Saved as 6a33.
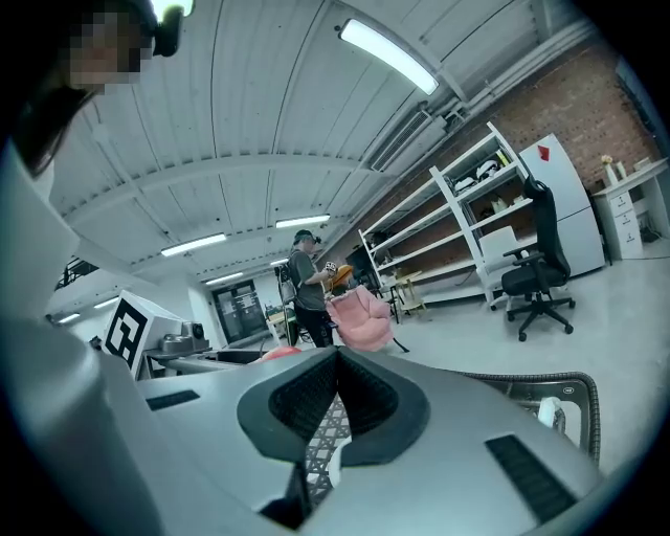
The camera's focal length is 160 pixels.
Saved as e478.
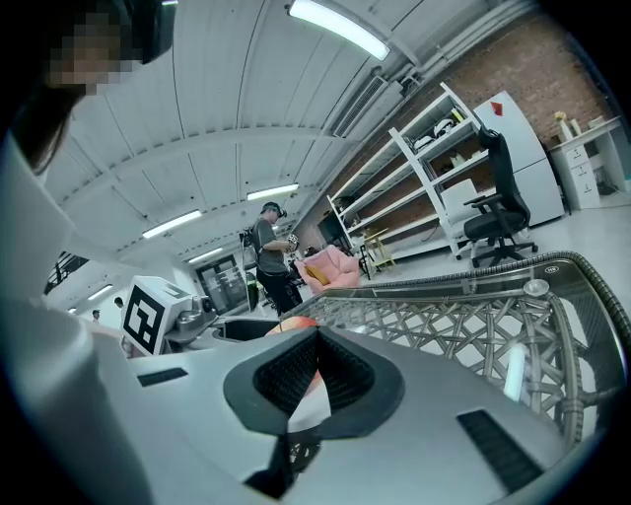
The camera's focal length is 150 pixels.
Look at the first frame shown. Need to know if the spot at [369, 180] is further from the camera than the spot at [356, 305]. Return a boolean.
true
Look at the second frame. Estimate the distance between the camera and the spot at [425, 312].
0.19 m
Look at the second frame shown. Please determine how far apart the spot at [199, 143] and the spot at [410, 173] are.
3.33 m
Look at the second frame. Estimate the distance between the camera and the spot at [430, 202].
2.22 m
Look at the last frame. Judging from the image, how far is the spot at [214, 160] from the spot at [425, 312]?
3.01 m
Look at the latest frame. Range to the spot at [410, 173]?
2.27 m
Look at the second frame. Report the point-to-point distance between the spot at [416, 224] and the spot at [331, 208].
2.77 m
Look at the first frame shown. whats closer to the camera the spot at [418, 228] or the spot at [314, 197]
the spot at [418, 228]
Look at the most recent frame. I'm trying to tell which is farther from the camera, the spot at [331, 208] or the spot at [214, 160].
the spot at [331, 208]
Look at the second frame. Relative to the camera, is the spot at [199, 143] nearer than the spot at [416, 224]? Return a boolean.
true
